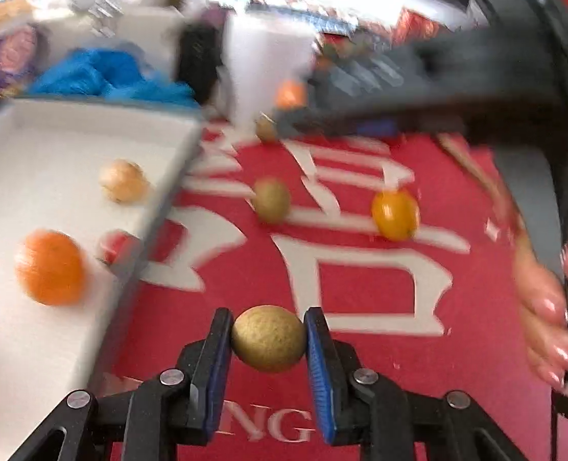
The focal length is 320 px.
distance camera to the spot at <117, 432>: 5.8cm
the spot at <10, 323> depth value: 11.2cm
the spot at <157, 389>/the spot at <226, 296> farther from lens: The spot at <226, 296>
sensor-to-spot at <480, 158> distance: 37.6cm
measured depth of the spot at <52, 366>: 10.8cm
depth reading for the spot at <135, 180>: 17.8cm
